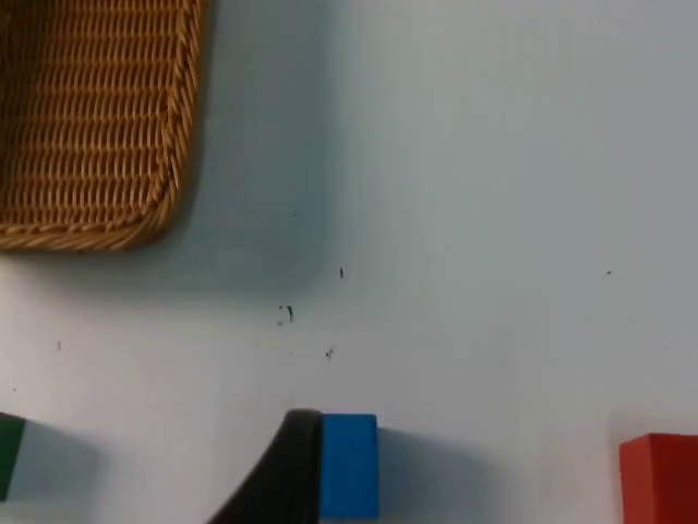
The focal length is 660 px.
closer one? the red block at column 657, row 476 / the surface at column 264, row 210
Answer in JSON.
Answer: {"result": "red block at column 657, row 476"}
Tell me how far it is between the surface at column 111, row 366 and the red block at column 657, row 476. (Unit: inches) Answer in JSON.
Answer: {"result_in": 12.4}
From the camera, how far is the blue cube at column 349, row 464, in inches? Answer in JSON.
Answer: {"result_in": 13.3}
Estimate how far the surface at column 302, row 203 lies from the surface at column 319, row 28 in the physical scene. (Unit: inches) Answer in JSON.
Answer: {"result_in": 5.9}
